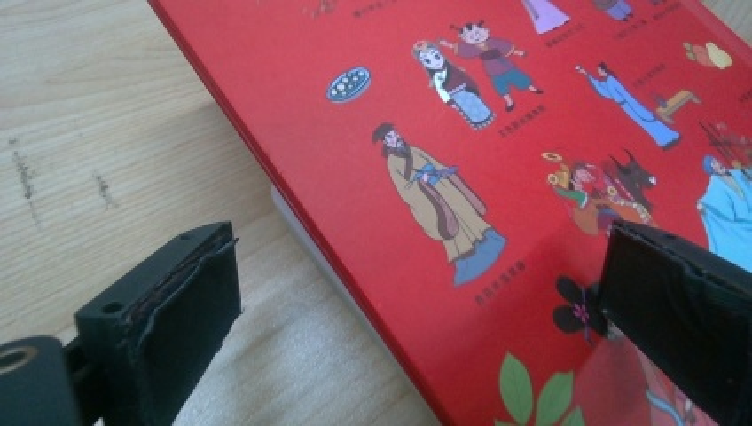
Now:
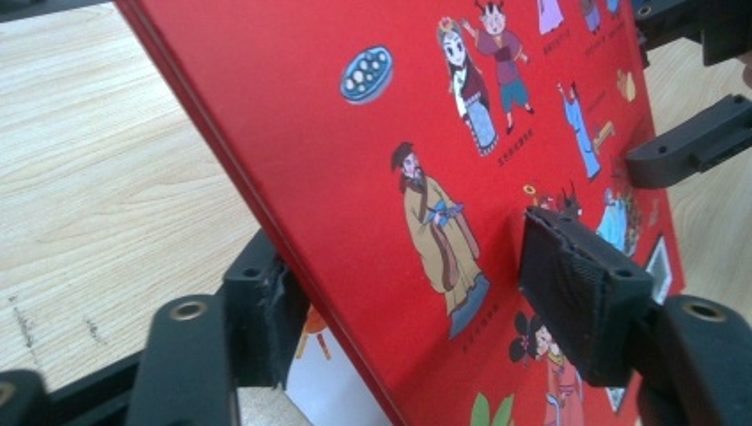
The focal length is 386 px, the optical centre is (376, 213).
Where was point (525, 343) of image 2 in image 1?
moved
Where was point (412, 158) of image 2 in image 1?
moved
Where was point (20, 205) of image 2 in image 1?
[30, 39]
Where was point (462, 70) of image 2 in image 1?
moved
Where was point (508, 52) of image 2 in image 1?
moved
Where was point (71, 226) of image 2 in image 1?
[87, 69]
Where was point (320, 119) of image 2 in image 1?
moved
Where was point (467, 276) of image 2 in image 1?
moved
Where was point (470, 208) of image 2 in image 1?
moved
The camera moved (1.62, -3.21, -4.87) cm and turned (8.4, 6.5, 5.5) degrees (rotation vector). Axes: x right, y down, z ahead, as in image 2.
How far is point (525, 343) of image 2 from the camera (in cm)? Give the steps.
In image 1: it moved, so can't triangulate
Estimated depth ≈ 10.0 cm
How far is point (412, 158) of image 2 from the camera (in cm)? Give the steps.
In image 1: it moved, so can't triangulate
Estimated depth ≈ 7.7 cm
